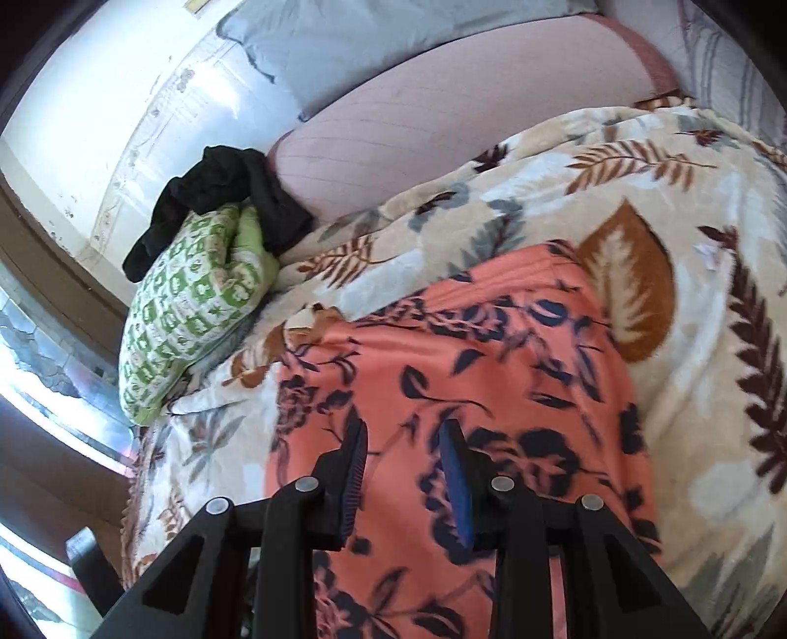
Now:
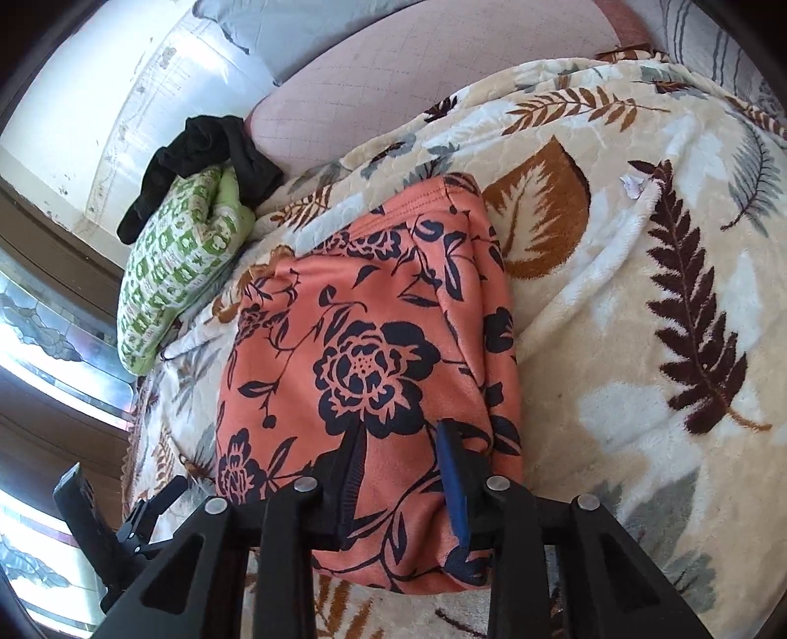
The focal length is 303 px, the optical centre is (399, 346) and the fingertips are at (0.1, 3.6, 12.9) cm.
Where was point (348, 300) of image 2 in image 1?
[453, 396]
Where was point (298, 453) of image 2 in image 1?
[412, 587]
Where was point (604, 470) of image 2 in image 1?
[711, 543]
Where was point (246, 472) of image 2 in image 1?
[334, 605]
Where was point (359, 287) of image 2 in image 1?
[463, 377]
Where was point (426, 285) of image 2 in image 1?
[552, 379]
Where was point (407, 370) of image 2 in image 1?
[551, 487]
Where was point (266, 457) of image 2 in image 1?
[363, 590]
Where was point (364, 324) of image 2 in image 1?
[491, 433]
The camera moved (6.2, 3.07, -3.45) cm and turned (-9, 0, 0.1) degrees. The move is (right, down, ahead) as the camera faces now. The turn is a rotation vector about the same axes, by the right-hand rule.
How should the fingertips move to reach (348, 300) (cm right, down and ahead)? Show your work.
In image 1: (453, 396)
Lens distortion: small
Without the rotation = (453, 396) rotated by (9, 0, -0.1) degrees = (452, 348)
Parallax in x = 452 - 348 = 104 px
Pixels from centre = 452 - 399 = 53 px
Depth = (focal length · move right - pixels from centre · move ahead) / parallax = (303 · 6.2 - 53 · (-3.45)) / 104 = (1878.6 - (-182.85)) / 104 = 2061.45 / 104 = 19.8 cm
Right of the camera = (x - centre x) · depth / focal length = (348 - 399) · 19.8 / 303 = -3.3 cm
Down from the camera = (y - centre y) · depth / focal length = (300 - 346) · 19.8 / 303 = -3.0 cm
Offset = (right, down, depth) - fingertips = (-3.3, -3.0, 19.8) - (0.1, 3.6, 12.9) = (-3.4, -6.6, 6.9) cm
Between the fingers? no
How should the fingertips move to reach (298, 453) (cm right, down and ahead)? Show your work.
In image 1: (412, 587)
Lens distortion: too large to triangulate
Estimated depth ≈ 15.2 cm
Right of the camera ≈ -5.5 cm
Down from the camera ≈ 5.9 cm
Offset = (right, down, depth) - fingertips = (-5.5, 5.9, 15.2) - (0.1, 3.6, 12.9) = (-5.6, 2.3, 2.3) cm
Between the fingers? no
